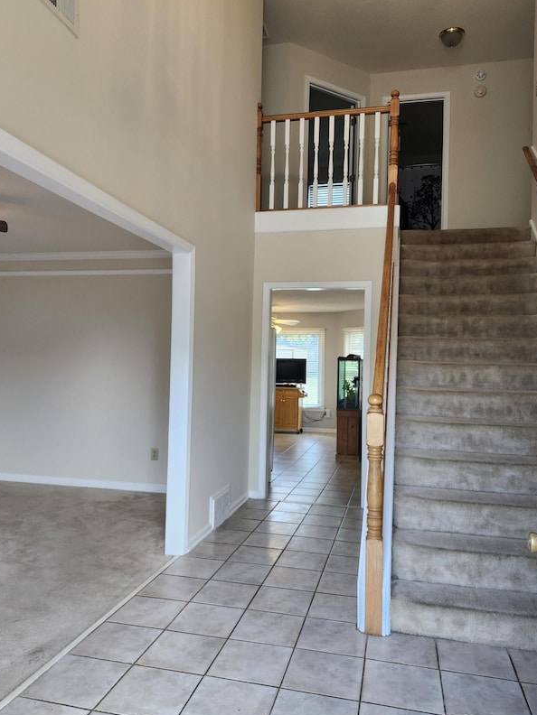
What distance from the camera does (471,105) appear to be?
6585 millimetres

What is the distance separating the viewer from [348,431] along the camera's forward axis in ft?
24.2

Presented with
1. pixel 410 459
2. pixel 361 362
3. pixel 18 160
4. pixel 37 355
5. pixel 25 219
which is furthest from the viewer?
pixel 361 362

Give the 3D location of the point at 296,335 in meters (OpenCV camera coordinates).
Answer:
(0.58, -0.46, 11.07)

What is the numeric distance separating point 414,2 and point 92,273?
440cm

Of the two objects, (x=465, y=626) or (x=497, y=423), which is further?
(x=497, y=423)

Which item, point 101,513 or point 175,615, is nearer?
point 175,615

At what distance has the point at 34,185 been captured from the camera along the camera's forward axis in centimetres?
305

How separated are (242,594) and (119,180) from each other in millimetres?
2305

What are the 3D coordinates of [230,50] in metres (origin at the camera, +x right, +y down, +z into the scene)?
(-0.30, -2.45, 4.20)

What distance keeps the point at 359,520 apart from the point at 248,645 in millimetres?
2116

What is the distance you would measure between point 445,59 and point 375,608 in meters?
6.56

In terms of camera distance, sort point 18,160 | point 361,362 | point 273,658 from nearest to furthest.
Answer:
point 18,160 → point 273,658 → point 361,362

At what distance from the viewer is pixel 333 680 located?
2.15 m

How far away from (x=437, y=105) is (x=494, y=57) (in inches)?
33.4

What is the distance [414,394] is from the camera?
3.70 m

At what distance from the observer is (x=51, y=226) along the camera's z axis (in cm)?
420

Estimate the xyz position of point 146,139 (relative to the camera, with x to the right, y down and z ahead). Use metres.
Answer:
(-0.66, -1.18, 2.86)

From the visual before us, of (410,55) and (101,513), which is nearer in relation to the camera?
(101,513)

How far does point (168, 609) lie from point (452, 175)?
6.05 m

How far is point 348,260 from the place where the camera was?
4853 mm

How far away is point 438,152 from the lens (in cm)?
875

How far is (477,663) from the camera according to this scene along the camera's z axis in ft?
7.54
